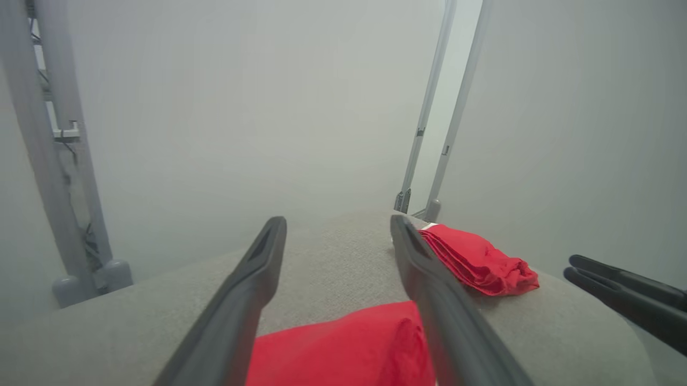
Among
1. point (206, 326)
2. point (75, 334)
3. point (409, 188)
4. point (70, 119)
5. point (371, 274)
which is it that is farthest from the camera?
point (409, 188)

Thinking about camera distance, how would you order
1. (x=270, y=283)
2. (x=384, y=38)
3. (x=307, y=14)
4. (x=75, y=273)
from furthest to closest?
(x=384, y=38)
(x=307, y=14)
(x=75, y=273)
(x=270, y=283)

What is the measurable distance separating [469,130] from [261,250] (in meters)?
0.95

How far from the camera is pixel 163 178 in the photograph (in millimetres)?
499

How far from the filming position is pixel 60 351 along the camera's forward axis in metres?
0.20

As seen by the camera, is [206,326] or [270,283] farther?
[270,283]

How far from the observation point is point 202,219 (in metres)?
0.58

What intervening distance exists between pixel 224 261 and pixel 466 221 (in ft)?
2.75

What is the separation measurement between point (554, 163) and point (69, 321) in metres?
1.01

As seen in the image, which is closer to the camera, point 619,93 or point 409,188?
point 619,93

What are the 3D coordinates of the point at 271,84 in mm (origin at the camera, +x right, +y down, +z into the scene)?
(-161, -264, 578)

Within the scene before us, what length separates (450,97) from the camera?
3.133 ft

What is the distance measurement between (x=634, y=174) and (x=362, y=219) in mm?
704

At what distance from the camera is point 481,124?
85.4cm

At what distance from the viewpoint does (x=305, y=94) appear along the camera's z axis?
2.118ft

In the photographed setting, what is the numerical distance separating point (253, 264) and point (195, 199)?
1.847 feet

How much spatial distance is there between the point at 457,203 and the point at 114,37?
98.4cm

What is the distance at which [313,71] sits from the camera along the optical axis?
0.64 m

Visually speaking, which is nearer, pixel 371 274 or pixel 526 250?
pixel 371 274

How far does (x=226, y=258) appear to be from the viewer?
363 mm

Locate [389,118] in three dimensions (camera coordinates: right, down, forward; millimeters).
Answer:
(156, -298, 911)

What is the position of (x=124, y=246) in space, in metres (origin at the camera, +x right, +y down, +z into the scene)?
(-0.425, 0.082, 0.494)

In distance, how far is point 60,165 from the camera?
38.8 centimetres
